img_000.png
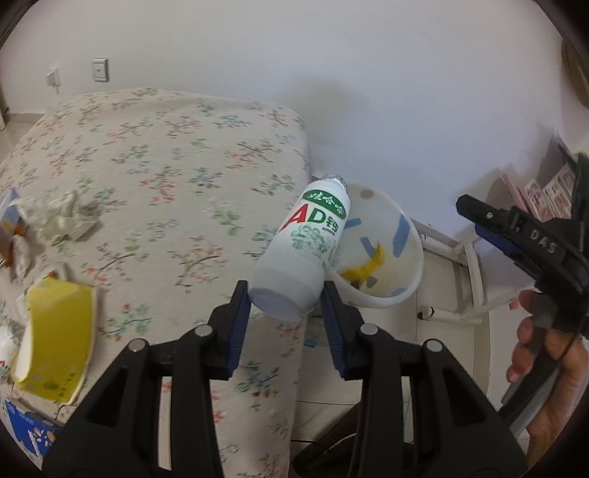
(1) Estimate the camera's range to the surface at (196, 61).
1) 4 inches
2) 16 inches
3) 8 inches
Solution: 2
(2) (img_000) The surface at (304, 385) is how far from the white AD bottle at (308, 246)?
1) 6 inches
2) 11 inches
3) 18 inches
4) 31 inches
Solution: 3
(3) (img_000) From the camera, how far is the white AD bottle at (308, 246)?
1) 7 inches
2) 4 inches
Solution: 2
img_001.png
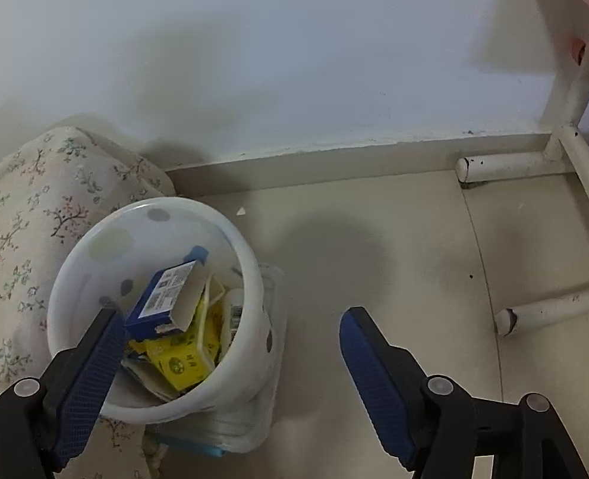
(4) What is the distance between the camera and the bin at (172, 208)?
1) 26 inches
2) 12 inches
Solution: 2
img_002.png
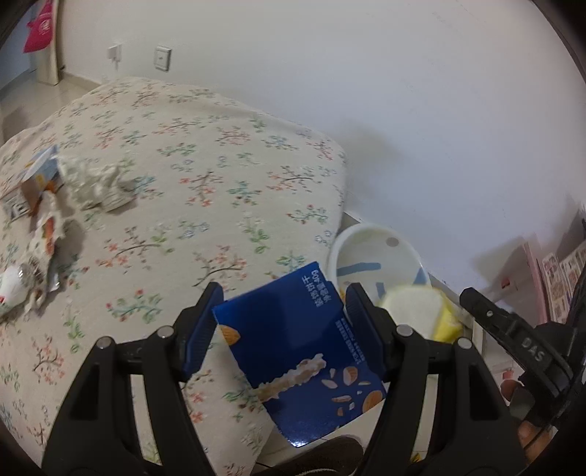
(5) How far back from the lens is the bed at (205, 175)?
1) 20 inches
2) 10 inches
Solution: 2
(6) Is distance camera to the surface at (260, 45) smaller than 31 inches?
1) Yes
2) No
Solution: 1
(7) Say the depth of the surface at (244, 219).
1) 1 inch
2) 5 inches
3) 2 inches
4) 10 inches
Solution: 4
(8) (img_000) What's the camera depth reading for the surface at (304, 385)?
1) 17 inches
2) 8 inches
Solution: 1
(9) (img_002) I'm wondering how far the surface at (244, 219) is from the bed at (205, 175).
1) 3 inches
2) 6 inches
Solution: 1
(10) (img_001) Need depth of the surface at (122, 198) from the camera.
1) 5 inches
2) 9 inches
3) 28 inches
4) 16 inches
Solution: 4
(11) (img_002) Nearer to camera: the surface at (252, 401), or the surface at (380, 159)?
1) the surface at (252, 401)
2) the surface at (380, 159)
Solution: 1
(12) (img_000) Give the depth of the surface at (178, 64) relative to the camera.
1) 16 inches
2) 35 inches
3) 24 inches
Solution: 1
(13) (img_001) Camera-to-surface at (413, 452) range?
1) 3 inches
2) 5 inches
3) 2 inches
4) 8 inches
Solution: 1
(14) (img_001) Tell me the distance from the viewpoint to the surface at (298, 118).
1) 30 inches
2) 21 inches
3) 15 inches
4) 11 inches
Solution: 2
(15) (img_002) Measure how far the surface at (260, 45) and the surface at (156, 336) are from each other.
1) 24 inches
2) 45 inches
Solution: 1
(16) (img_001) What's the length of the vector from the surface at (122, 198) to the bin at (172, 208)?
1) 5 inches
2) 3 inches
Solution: 1
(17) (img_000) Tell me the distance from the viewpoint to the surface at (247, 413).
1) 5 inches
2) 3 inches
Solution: 1
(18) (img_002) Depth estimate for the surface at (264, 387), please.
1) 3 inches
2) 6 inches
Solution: 1
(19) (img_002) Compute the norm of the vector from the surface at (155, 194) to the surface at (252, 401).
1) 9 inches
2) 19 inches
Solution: 1
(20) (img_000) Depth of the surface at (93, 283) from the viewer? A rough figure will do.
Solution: 6 inches
